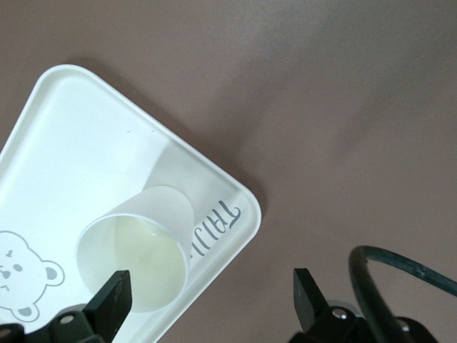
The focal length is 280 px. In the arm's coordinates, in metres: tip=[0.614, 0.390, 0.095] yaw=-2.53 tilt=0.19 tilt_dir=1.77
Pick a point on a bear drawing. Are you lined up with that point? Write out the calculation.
Bear drawing: at (26, 275)
Going straight down, the gripper lands at: (225, 207)
Error right in the picture ≈ -0.213 m
Error up in the picture ≈ -0.080 m
Picture right, in the arm's axes = (cos(yaw), sin(yaw)) = (cos(-2.53), sin(-2.53)) = (-0.819, -0.574)
Picture up, in the arm's axes = (-sin(yaw), cos(yaw)) = (0.574, -0.819)
Move = error right × picture right + error up × picture up = -0.213 × (-0.819, -0.574) + (-0.080) × (0.574, -0.819) = (0.129, 0.188) m
Goal = tip + move = (0.614, 0.390) + (0.129, 0.188) = (0.743, 0.578) m
Distance to move = √(0.129² + 0.188²) = 0.228 m
Lined up (within 0.02 m)? 0.228 ≥ 0.02, so no
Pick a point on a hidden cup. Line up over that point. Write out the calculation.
Hidden cup: at (110, 242)
Going straight down, the gripper lands at: (225, 207)
Error right in the picture ≈ -0.083 m
Error up in the picture ≈ -0.004 m
Picture right, in the arm's axes = (cos(yaw), sin(yaw)) = (cos(-2.53), sin(-2.53)) = (-0.819, -0.574)
Picture up, in the arm's axes = (-sin(yaw), cos(yaw)) = (0.574, -0.819)
Move = error right × picture right + error up × picture up = -0.083 × (-0.819, -0.574) + (-0.004) × (0.574, -0.819) = (0.066, 0.051) m
Goal = tip + move = (0.614, 0.390) + (0.066, 0.051) = (0.680, 0.441) m
Distance to move = √(0.066² + 0.051²) = 0.083 m
Already lined up (within 0.02 m)? 0.083 ≥ 0.02, so no
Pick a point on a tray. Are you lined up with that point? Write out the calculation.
Tray: at (83, 149)
Going straight down, the gripper lands at: (225, 207)
Error right in the picture ≈ -0.125 m
Error up in the picture ≈ 0.055 m
Picture right, in the arm's axes = (cos(yaw), sin(yaw)) = (cos(-2.53), sin(-2.53)) = (-0.819, -0.574)
Picture up, in the arm's axes = (-sin(yaw), cos(yaw)) = (0.574, -0.819)
Move = error right × picture right + error up × picture up = -0.125 × (-0.819, -0.574) + 0.055 × (0.574, -0.819) = (0.134, 0.027) m
Goal = tip + move = (0.614, 0.390) + (0.134, 0.027) = (0.748, 0.417) m
Distance to move = √(0.134² + 0.027²) = 0.137 m
Lined up (within 0.02 m)? 0.137 ≥ 0.02, so no
